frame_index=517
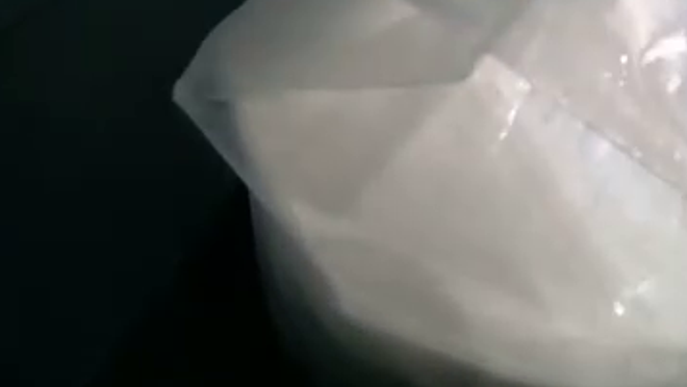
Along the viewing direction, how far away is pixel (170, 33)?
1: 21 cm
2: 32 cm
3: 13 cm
2: 32 cm
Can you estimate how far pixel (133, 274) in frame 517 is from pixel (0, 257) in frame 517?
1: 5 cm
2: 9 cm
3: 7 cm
1: 5 cm
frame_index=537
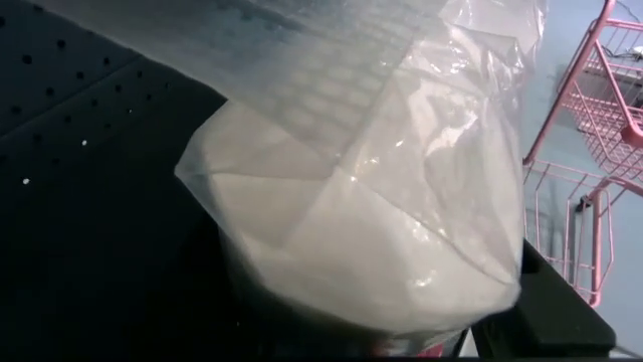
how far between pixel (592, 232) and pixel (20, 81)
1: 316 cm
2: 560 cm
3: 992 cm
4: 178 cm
4: 178 cm
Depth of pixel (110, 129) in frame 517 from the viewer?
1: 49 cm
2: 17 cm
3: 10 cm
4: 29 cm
4: 29 cm
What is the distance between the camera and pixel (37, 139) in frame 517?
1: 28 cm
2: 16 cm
1: 28 cm
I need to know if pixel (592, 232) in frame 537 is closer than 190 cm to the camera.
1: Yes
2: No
1: Yes
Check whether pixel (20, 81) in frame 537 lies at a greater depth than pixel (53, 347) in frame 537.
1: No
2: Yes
2: Yes
